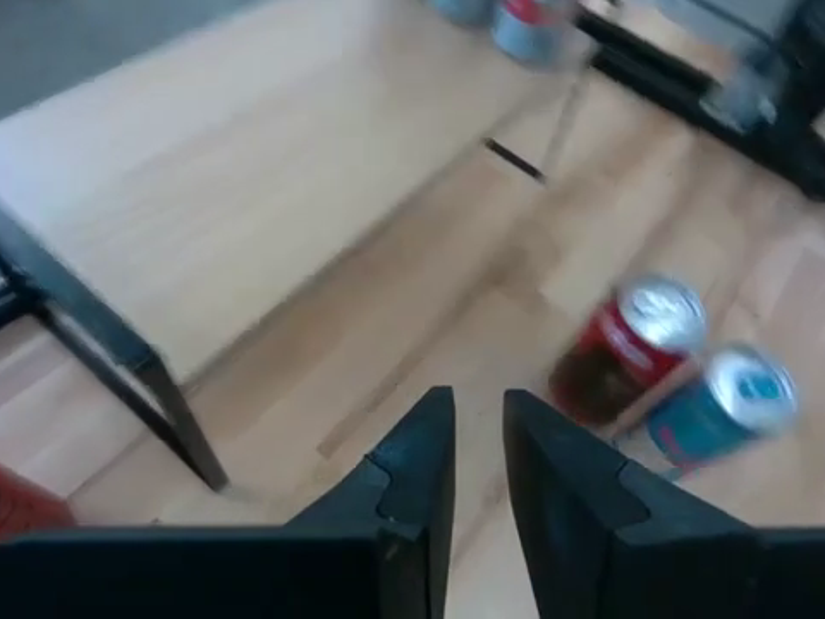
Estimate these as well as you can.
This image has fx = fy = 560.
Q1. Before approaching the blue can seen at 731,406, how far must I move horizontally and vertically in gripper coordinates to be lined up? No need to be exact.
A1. right: 15 cm and down: 9 cm

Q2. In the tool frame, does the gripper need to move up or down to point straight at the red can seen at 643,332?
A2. down

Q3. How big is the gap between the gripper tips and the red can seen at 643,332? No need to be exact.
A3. 24 cm

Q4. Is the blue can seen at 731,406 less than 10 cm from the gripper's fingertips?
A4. no

